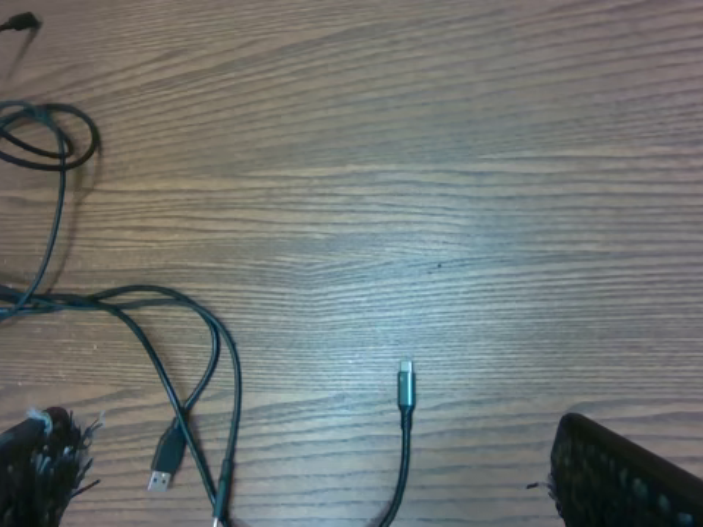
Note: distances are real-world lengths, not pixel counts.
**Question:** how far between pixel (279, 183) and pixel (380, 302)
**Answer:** Straight line: 4.7 inches.

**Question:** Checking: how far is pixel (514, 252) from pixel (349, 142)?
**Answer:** Close to 5.6 inches.

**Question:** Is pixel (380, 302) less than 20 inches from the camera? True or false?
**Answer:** true

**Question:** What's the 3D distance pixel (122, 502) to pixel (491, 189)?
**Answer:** It's about 13.3 inches.

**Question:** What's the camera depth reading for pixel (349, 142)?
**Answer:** Approximately 14.1 inches.

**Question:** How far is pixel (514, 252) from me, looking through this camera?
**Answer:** 12.7 inches from the camera.

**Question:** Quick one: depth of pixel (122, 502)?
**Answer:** Roughly 12.7 inches.

